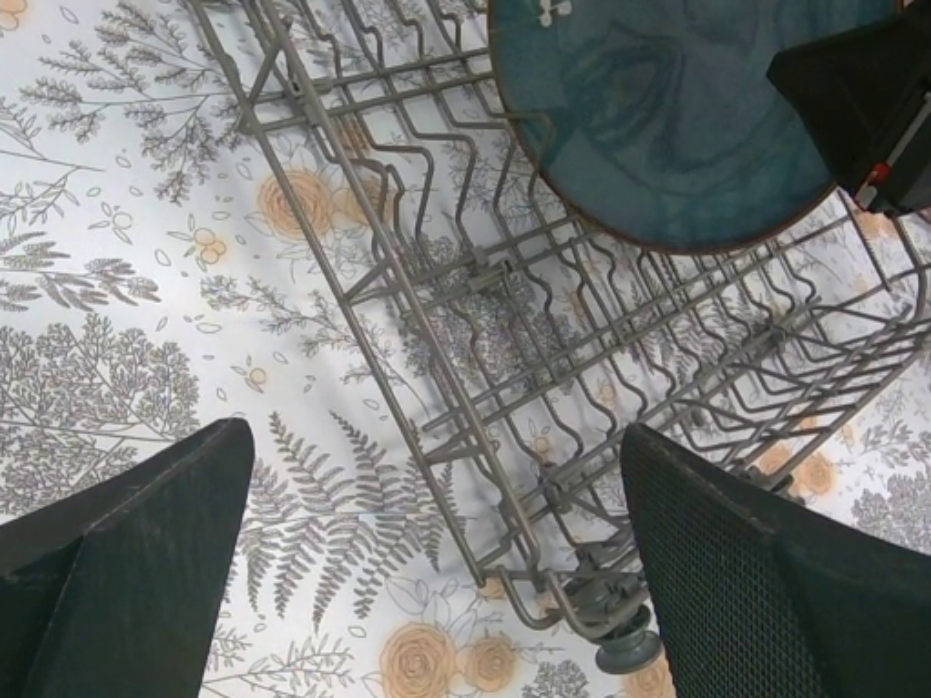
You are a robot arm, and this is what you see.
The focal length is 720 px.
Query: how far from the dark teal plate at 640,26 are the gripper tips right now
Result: Around 28.4 cm
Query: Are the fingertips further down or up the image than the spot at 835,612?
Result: Up
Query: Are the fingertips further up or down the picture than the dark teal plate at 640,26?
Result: Down
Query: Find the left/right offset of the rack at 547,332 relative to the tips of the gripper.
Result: Right by 6.5 cm
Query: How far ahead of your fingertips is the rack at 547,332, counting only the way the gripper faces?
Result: Around 19.8 cm
